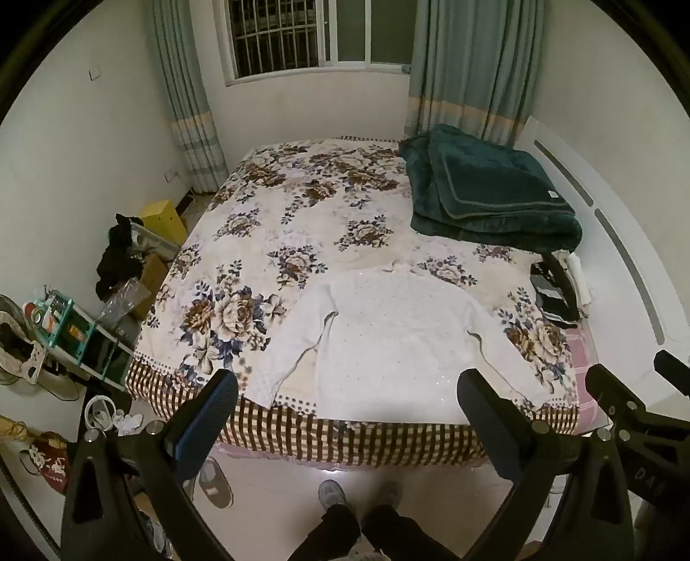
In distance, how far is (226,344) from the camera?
78.4cm

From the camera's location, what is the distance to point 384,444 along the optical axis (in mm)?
622

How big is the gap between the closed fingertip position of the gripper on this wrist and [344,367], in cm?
64.0

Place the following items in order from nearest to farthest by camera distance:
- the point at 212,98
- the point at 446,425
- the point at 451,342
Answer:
the point at 446,425 → the point at 451,342 → the point at 212,98

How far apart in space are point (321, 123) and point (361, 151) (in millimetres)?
541

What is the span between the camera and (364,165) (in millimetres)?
1390

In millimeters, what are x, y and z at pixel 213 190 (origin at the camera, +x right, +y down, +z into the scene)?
(-1234, -908, 2073)

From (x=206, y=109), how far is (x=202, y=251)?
143.2 cm

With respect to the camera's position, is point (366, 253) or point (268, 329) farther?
point (366, 253)

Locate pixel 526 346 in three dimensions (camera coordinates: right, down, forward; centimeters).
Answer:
(63.9, 20.6, 77.0)

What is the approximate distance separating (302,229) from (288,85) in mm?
1316

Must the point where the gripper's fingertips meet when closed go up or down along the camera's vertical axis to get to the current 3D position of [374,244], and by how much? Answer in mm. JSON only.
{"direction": "up", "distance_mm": 215}

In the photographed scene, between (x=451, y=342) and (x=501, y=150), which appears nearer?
(x=451, y=342)

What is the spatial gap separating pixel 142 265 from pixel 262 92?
4.953 feet

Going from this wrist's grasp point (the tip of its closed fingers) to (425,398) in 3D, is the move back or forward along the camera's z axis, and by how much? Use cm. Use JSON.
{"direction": "forward", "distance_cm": 55.0}

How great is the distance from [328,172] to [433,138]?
59.6cm

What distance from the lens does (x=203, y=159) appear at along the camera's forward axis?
5.952 feet

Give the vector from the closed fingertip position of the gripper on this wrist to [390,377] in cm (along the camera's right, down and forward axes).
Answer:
(12.3, 21.9, 58.9)

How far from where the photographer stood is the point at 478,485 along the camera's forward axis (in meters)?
0.843

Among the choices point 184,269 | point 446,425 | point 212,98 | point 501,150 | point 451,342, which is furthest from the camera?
point 212,98

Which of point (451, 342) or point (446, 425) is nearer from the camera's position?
point (446, 425)

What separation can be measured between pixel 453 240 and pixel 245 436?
3.552 ft

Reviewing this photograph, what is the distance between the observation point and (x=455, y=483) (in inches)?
34.16

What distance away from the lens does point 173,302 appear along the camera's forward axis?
0.898 meters

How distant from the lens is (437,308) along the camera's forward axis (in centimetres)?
85.8

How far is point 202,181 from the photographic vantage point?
78.54 inches

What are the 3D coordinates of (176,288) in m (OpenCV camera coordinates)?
(-0.730, -0.004, 0.948)
